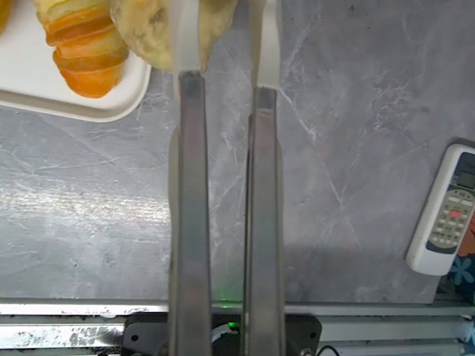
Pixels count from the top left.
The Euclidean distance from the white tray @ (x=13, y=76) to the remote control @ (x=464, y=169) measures 16 in.
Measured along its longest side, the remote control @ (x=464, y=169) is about 5 in.
